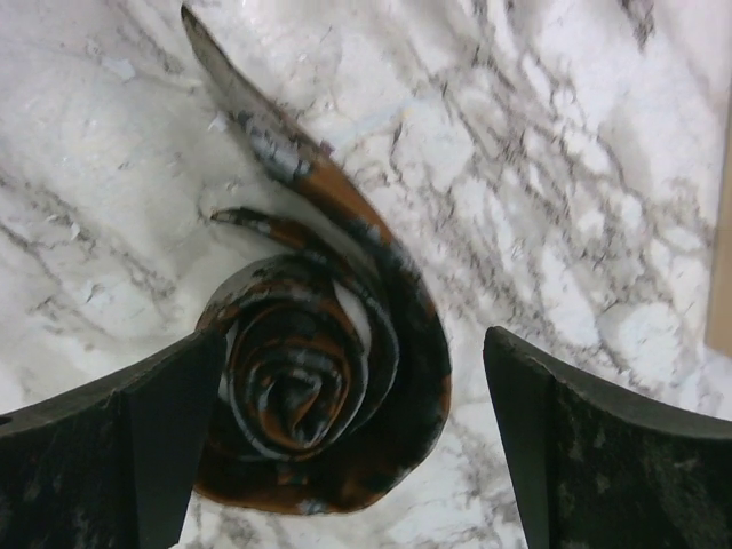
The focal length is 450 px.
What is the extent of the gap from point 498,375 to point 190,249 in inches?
5.67

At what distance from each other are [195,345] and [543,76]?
200mm

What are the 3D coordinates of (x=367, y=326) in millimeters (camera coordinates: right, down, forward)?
(-1, 22, 202)

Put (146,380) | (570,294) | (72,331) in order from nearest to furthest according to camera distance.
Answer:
(146,380) → (72,331) → (570,294)

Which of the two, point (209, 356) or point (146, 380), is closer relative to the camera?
point (146, 380)

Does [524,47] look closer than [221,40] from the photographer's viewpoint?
No

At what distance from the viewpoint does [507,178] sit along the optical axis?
0.746 ft

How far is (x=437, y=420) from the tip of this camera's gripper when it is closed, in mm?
56

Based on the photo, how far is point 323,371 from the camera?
173mm

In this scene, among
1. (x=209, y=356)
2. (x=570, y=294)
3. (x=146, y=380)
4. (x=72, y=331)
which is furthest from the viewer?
(x=570, y=294)

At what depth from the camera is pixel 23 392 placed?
20.3 centimetres

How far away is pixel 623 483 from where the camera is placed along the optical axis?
0.218 feet

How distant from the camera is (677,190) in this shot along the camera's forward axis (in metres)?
0.254

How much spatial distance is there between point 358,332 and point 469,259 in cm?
8.3

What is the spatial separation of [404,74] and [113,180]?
0.134 metres

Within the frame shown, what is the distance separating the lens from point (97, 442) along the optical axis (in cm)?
8.0

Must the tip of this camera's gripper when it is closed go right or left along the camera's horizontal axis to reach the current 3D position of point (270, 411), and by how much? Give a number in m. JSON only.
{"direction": "left", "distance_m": 0.033}

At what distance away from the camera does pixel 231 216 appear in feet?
0.602

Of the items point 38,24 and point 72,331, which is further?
point 72,331

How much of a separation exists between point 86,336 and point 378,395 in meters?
0.136

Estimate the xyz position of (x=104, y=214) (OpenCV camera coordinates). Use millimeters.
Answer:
(-113, -27, 189)

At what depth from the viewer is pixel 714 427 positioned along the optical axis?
0.065 meters

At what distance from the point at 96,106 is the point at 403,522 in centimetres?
27.6

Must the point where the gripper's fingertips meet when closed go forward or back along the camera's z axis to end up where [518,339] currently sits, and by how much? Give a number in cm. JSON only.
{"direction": "back", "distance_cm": 2.1}

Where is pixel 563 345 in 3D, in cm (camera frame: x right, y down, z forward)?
(11.6, 4.1, 26.7)

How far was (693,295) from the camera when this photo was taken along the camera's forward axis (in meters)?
0.280

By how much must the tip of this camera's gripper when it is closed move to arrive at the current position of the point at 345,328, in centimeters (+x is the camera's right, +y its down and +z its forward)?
(-0.3, 0.1, 2.8)
